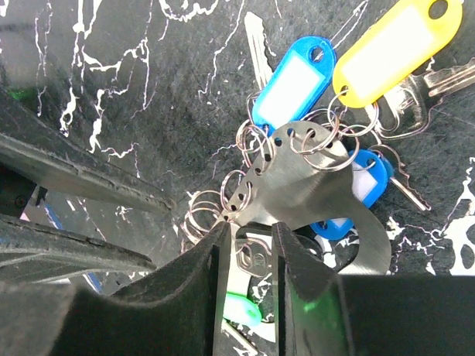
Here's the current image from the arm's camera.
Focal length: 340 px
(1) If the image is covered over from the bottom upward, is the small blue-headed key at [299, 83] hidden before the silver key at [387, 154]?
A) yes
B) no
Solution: B
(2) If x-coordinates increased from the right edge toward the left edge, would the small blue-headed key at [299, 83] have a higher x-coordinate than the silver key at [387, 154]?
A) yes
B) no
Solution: A
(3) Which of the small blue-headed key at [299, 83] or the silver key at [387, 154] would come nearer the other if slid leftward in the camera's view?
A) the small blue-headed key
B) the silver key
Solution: B
